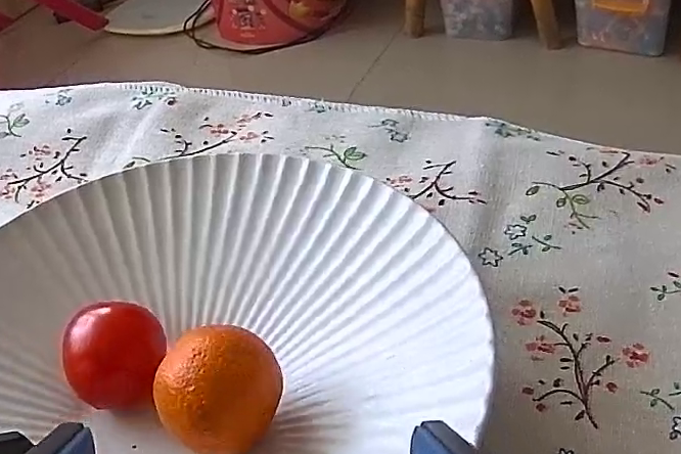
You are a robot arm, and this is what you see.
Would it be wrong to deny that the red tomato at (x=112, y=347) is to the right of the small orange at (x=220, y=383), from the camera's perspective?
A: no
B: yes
A
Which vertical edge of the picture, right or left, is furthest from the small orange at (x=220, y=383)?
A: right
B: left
A
